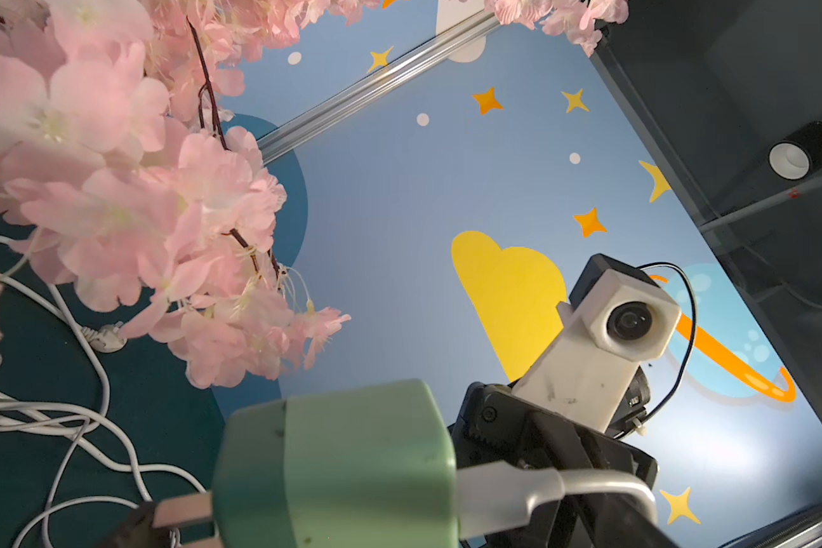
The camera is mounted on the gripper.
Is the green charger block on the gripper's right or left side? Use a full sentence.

To bring the tool in line with the green charger block, nudge it left.

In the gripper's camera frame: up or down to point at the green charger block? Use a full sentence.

In this camera frame, the fingers aim at the green charger block once they move up.

